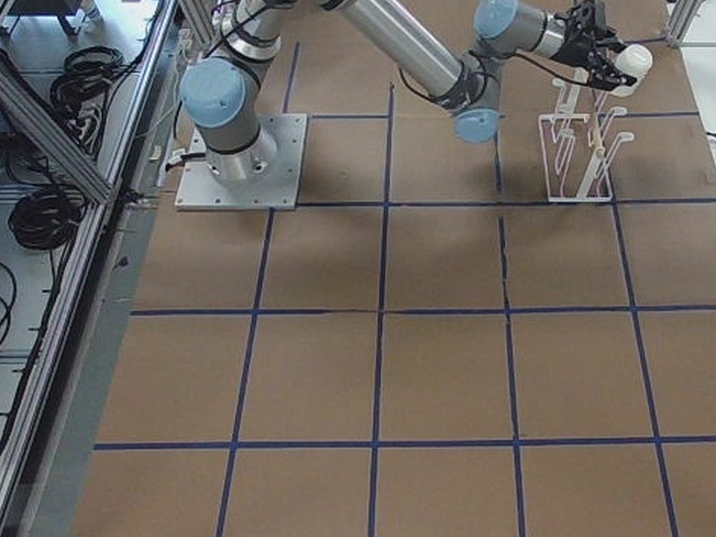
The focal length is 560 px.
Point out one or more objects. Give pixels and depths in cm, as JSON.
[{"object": "white wire cup rack", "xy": [575, 170], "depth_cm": 120.7}]
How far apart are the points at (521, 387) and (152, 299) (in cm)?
71.6
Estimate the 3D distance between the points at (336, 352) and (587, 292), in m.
0.490
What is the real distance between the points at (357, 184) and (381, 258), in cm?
19.2
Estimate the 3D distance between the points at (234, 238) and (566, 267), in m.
0.674
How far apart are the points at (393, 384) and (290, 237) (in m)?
0.375
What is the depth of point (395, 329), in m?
1.046
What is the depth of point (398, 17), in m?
0.838
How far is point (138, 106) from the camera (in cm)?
219.6
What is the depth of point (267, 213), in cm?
117.5
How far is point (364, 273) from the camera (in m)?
1.104
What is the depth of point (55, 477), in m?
1.680
